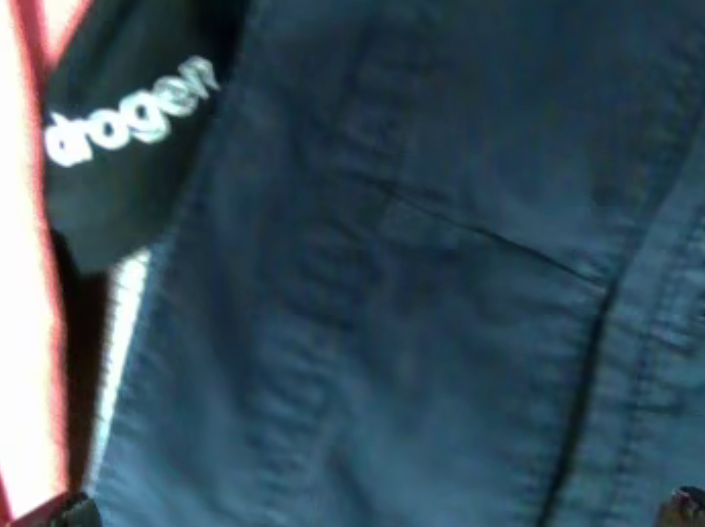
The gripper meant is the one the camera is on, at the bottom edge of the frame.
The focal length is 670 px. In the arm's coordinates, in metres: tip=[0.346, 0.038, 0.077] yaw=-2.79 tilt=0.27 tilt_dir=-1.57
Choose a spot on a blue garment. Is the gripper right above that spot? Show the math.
Blue garment: pixel (595, 262)
Spot straight below the gripper: (349, 351)
Offset right in the picture ≈ 0.065 m
Offset up in the picture ≈ 0.024 m
Picture right, in the arm's axes = (cos(yaw), sin(yaw)) = (cos(-2.79), sin(-2.79)) = (-0.939, -0.344)
Picture up, in the arm's axes = (-sin(yaw), cos(yaw)) = (0.344, -0.939)
Move = offset right * picture right + offset up * picture up = 0.065 * (-0.939, -0.344) + 0.024 * (0.344, -0.939) = (-0.053, -0.045) m
New position = tip + move = (0.346, 0.038) + (-0.053, -0.045) = (0.293, -0.007) m
Length of the move = sqrt((-0.053)^2 + (-0.045)^2) = 0.070 m
Lined up (within 0.02 m)? 0.070 >= 0.02, so no
